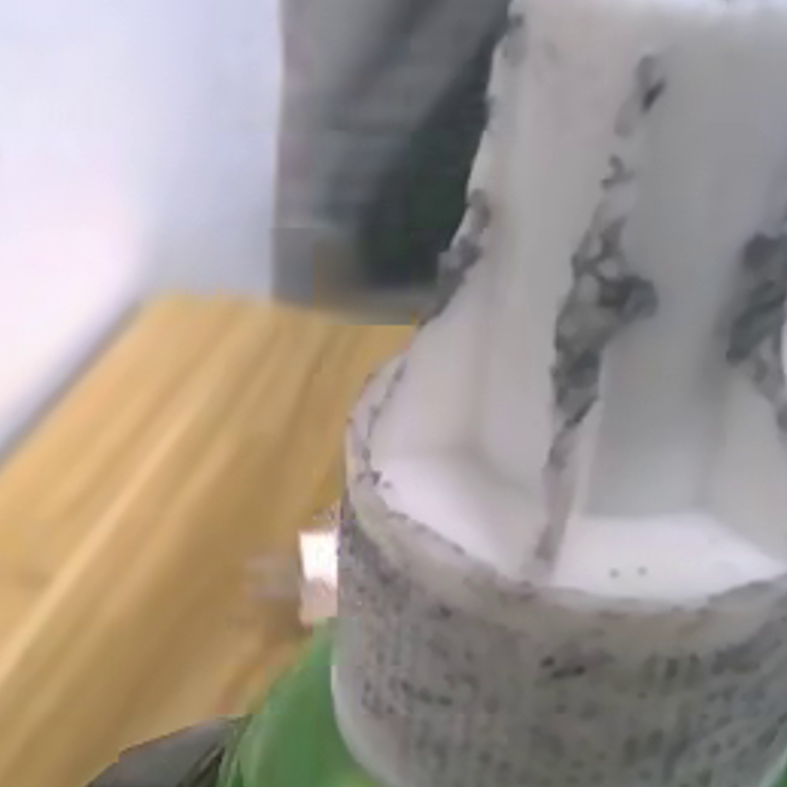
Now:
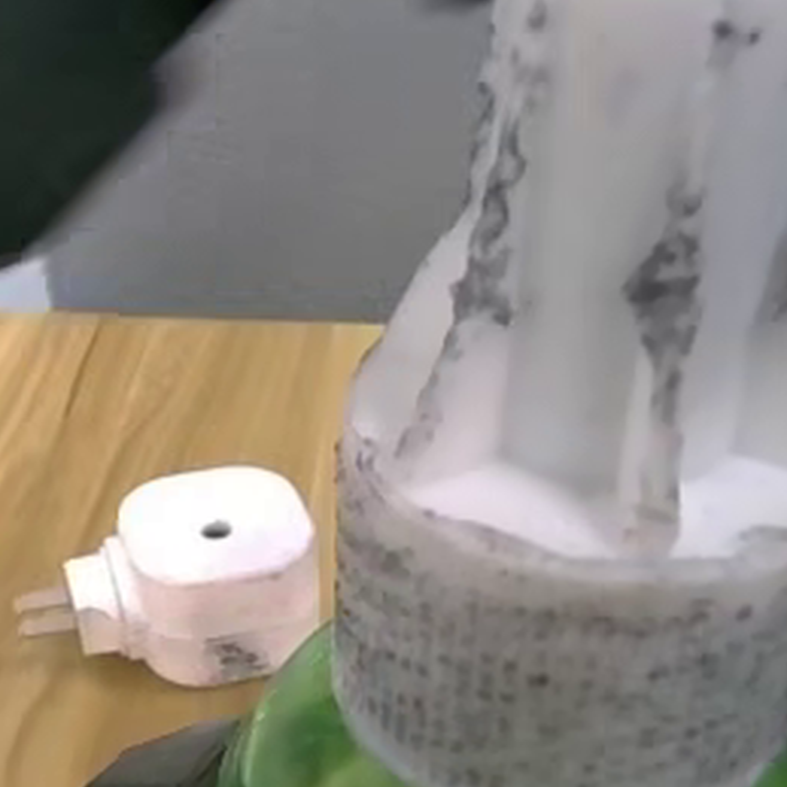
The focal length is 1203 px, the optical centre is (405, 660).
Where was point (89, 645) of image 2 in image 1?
[306, 614]
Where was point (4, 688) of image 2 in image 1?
[219, 643]
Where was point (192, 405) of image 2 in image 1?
hidden
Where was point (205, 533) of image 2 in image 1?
hidden
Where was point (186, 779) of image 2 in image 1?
on the gripper
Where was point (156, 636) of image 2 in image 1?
hidden
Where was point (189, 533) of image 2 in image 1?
hidden
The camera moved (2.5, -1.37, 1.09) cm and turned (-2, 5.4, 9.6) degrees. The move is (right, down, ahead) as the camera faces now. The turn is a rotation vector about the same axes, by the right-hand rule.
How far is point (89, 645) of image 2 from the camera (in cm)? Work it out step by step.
Same point in image 1: (306, 614)
Lens distortion: small
Corrected for the turn = (306, 614) rotated by (2, -5.4, -9.6) degrees = (181, 598)
Disparity in x = 181 - 89 = 92 px
Pixels from centre = 181 - 405 = -224 px
Depth = (focal length × move right - pixels from centre × move ahead) / disparity = (1203 × 2.5 - (-224) × 1.09) / 92 = (3007.5 - (-244.16)) / 92 = 3251.66 / 92 = 35.3 cm
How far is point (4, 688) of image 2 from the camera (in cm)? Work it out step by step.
Same point in image 1: (219, 643)
Lens distortion: small
Corrected for the turn = (219, 643) rotated by (2, -5.4, -9.6) degrees = (97, 642)
Disparity in x = 97 - 4 = 93 px
Pixels from centre = 97 - 405 = -308 px
Depth = (focal length × move right - pixels from centre × move ahead) / disparity = (1203 × 2.5 - (-308) × 1.09) / 93 = (3007.5 - (-335.72)) / 93 = 3343.22 / 93 = 35.9 cm
